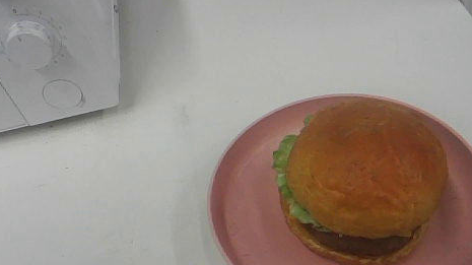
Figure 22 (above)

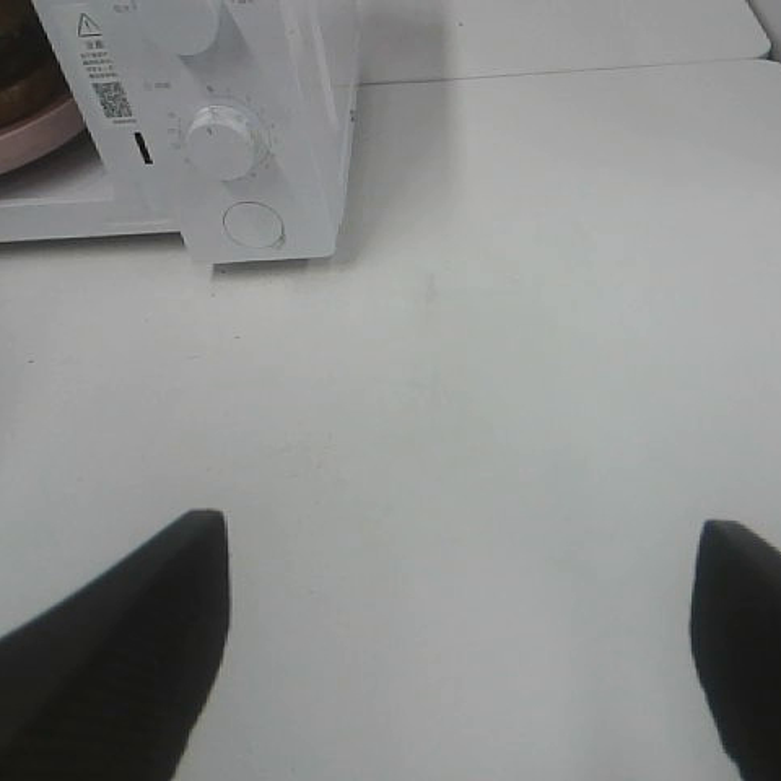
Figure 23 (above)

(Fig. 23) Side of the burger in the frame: left.
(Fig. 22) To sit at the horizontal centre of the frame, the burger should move left.
